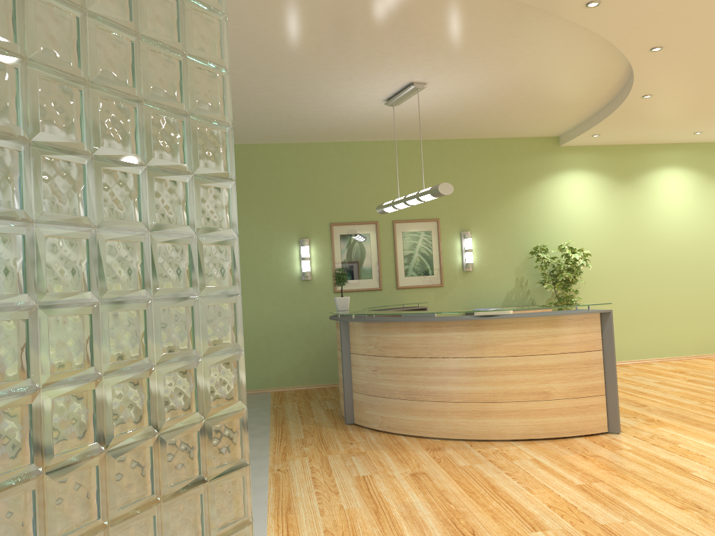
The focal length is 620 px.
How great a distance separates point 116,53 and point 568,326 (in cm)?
449

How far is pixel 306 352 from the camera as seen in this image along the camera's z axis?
874cm

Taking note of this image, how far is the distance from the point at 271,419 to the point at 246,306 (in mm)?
2237

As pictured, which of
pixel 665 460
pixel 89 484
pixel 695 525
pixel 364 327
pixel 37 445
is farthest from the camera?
pixel 364 327

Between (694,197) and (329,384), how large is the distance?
6336 mm

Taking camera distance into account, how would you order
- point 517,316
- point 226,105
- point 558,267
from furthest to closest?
point 558,267
point 517,316
point 226,105

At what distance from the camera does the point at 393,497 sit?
13.4 feet

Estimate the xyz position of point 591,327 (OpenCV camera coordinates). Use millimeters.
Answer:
(2036, 519, 5381)

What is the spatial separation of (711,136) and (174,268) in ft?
31.5

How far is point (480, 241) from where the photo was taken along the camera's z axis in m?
9.14

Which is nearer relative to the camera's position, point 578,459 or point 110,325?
point 110,325

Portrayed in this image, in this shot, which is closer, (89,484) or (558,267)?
(89,484)

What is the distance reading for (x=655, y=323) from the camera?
31.1 feet

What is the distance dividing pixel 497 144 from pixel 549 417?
505 centimetres

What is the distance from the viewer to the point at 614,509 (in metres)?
3.66

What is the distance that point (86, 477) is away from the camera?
160cm

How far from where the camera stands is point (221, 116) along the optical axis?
216cm

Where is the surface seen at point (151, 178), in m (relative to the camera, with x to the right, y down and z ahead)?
(-0.62, -0.27, 1.88)

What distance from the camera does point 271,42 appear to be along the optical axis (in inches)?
206

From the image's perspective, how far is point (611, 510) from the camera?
3.65m

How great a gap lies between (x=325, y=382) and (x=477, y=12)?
5.51 meters

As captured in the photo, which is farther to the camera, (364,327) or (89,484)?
(364,327)

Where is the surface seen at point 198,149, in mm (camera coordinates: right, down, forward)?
(-530, -397, 2065)
